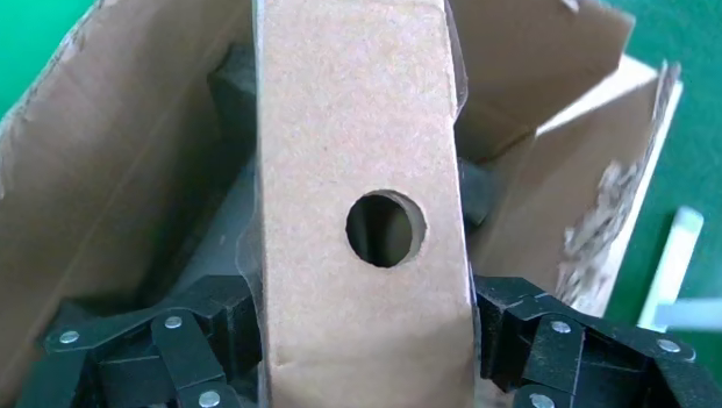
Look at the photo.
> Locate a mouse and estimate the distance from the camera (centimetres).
no mouse in view
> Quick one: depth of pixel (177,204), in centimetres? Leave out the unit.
45.1
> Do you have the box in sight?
yes
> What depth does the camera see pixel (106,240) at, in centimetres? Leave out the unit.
37.4
